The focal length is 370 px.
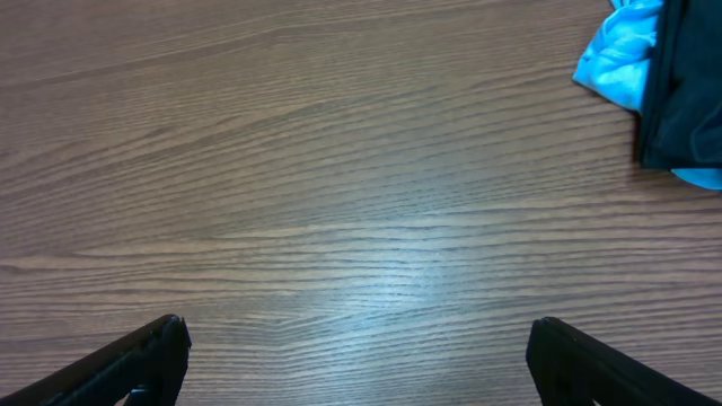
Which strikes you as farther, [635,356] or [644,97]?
[644,97]

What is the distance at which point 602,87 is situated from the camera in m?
0.294

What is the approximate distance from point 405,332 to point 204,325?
158 mm

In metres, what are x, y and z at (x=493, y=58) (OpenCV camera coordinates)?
(0.124, -0.131, 0.333)

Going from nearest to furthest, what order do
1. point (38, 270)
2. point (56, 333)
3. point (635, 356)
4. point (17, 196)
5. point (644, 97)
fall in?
point (635, 356), point (644, 97), point (56, 333), point (38, 270), point (17, 196)

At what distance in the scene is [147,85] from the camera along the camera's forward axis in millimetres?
389

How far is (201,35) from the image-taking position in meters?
0.402

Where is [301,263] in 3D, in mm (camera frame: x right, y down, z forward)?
(-45, 50, 294)

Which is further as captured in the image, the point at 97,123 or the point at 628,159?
the point at 97,123

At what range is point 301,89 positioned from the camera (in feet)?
1.162

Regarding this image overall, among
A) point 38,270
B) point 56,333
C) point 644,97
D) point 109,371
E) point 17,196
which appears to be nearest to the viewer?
point 109,371

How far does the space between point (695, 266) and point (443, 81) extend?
0.233 meters

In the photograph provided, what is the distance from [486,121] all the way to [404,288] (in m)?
0.158

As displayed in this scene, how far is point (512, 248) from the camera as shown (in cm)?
27.2

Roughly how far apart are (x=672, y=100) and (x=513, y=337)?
0.190m

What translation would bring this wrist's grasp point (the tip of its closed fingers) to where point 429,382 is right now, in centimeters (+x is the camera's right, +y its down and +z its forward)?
(4.9, 9.0, 15.5)

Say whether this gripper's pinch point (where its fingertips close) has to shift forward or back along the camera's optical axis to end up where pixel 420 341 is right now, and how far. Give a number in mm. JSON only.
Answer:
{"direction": "forward", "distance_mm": 166}

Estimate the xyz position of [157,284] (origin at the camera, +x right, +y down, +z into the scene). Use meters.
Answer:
(-0.169, 0.070, 0.307)

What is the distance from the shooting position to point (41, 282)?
32.5 cm

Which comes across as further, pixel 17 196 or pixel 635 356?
pixel 17 196

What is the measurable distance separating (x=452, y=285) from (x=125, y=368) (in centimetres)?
23.3

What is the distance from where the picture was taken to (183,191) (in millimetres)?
335

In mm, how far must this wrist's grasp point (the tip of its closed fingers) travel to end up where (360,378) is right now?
187

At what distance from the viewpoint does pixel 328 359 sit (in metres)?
0.266

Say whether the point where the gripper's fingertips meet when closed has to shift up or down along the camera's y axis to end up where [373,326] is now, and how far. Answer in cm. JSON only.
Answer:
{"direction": "down", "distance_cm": 5.7}

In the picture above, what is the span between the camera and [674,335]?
0.237m

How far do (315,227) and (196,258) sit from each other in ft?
0.345
